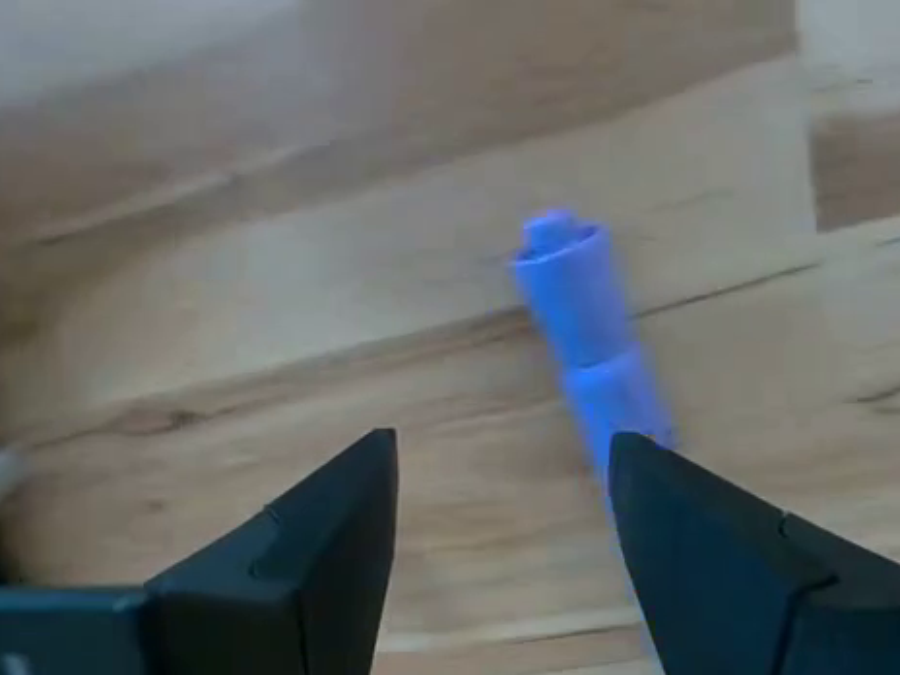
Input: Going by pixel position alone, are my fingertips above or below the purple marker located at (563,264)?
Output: Below.
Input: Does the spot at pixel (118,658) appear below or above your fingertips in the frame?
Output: Below.
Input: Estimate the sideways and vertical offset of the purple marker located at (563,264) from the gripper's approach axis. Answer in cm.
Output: Right: 0.9 cm and up: 3.2 cm.
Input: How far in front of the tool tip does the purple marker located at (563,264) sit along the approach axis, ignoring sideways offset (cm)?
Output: About 1.8 cm.
